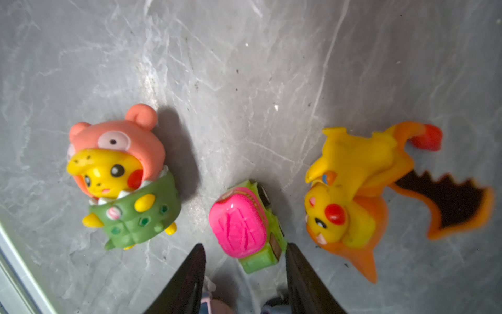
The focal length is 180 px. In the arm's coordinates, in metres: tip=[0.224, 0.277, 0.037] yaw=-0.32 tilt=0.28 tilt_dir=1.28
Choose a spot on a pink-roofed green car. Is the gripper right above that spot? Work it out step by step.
Pink-roofed green car: at (243, 220)
Going straight down, the gripper lands at: (246, 253)
Error right in the image ≈ -0.002 m
Error up in the image ≈ 0.024 m
Image right, in the arm's axes = (cos(yaw), sin(yaw)) = (cos(-0.32), sin(-0.32)) = (0.949, -0.315)
Image up, in the arm's axes = (-sin(yaw), cos(yaw)) = (0.315, 0.949)
Move = error right × image right + error up × image up = -0.002 × (0.949, -0.315) + 0.024 × (0.315, 0.949) = (0.006, 0.023) m
New position = tip + move = (0.224, 0.277) + (0.006, 0.023) = (0.230, 0.300) m
Distance to move = √(0.006² + 0.023²) = 0.024 m
Lined up (within 0.02 m)? 0.024 ≥ 0.02, so no
